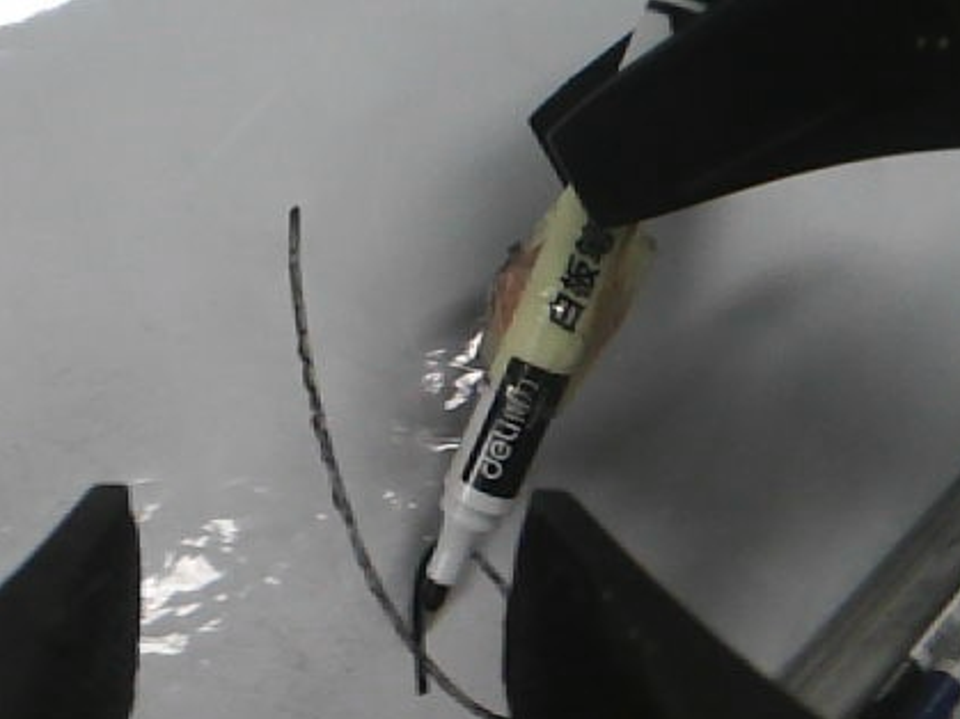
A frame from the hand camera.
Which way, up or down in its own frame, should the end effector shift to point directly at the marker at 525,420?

It's down in the gripper's frame.

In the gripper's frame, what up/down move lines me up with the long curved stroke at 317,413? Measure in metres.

It's 0.047 m down in the gripper's frame.

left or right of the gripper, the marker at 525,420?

The answer is right.

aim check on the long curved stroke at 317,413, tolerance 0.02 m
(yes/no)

No

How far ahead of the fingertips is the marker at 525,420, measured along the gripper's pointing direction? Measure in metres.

0.098 m from the fingertips.

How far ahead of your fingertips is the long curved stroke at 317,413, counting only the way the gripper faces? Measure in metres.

0.117 m.

